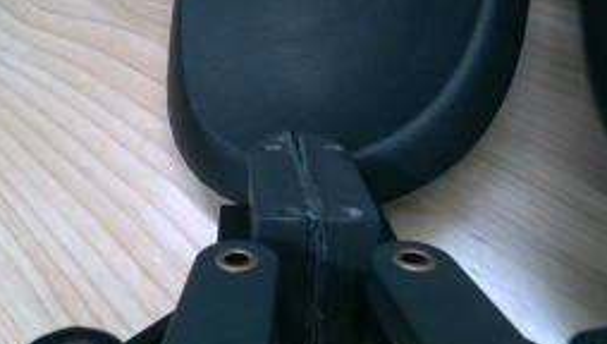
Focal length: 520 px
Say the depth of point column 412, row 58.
Approximately 100 mm.

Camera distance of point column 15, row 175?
Approximately 155 mm.

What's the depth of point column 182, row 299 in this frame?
Approximately 63 mm.

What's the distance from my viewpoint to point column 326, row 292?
Approximately 79 mm.

